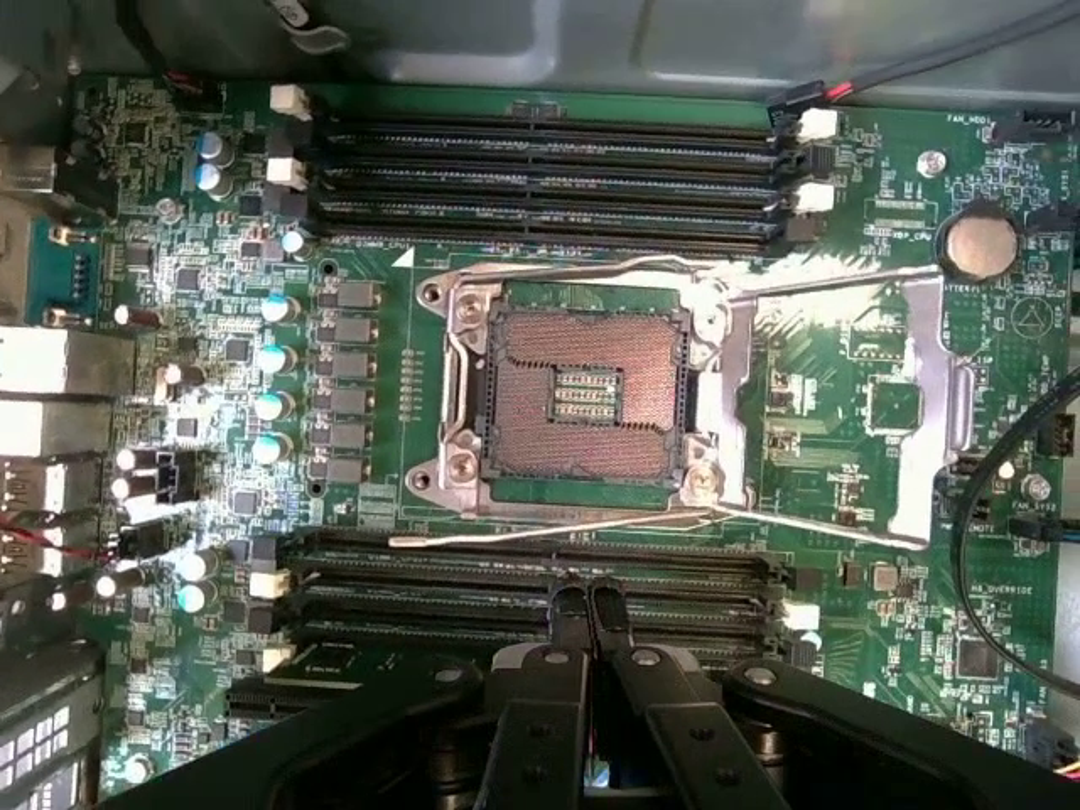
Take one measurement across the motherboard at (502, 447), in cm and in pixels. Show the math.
Actual size ≈ 25.3 cm
Endpoints: (109, 436), (976, 461)
Size in the image = √((976 − 109)² + (461 − 436)²) = 867 px
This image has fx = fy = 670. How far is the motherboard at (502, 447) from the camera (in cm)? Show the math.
Depth = focal length × actual size ÷ size in the image = 670 × 25.3 ÷ 867 = 19.6 cm
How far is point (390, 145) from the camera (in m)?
0.196
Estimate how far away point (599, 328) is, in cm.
19.6
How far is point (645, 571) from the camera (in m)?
0.195
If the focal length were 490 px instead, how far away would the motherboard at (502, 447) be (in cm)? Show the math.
Depth = focal length × actual size ÷ size in the image = 490 × 25.3 ÷ 867 = 14.3 cm
